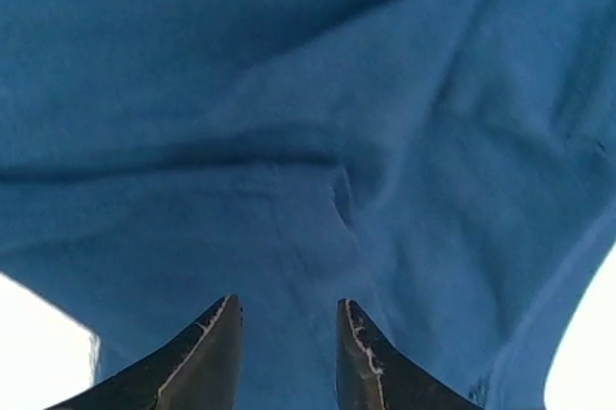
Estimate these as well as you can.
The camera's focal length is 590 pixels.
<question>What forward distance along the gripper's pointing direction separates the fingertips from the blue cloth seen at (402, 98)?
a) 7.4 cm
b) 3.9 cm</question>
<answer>b</answer>
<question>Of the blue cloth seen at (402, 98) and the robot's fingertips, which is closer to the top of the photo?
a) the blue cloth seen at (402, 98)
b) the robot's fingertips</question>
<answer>a</answer>
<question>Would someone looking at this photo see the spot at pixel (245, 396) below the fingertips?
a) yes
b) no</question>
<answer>a</answer>
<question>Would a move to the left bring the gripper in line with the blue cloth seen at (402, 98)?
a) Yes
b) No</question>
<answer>b</answer>
